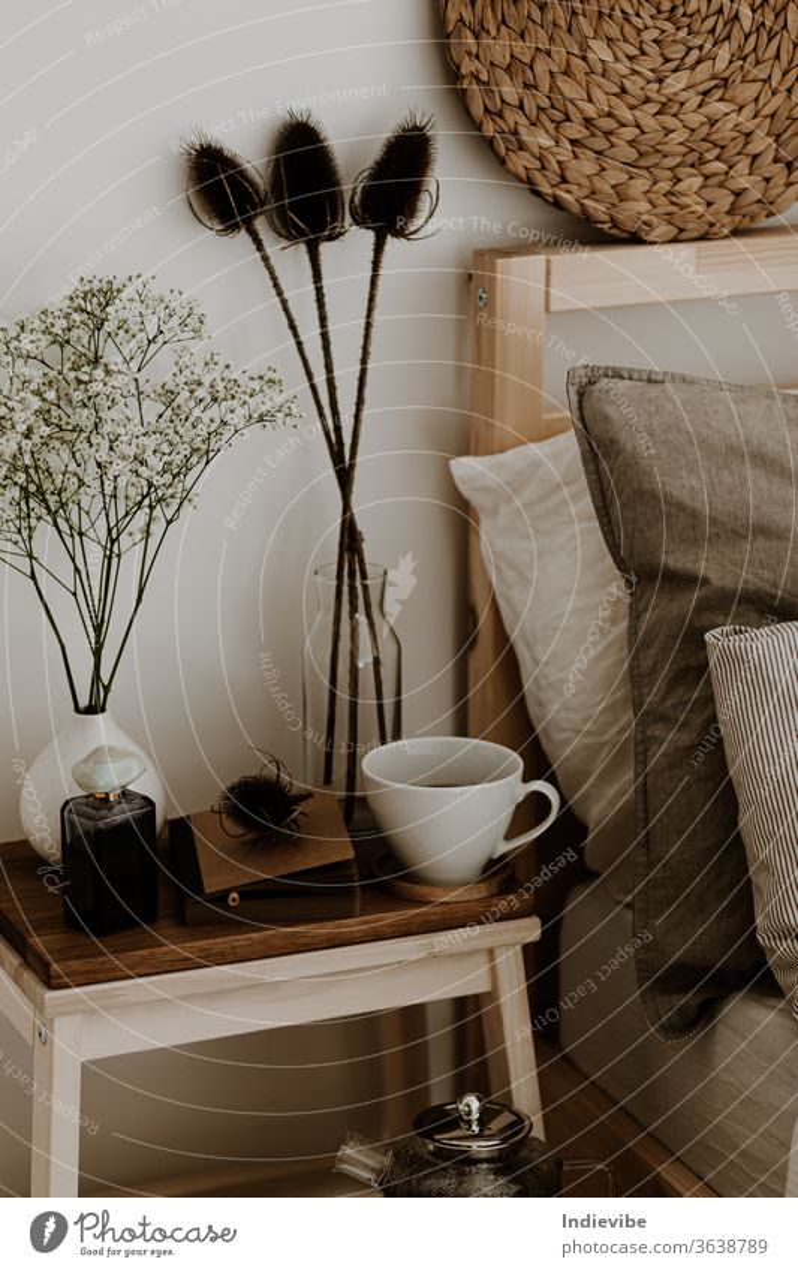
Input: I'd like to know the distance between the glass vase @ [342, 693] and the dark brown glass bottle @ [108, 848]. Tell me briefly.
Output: roughly 0.28 m
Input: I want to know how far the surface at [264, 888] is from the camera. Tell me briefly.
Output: About 1.62 m from the camera.
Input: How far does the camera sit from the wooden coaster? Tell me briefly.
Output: I'd estimate 1.65 m.
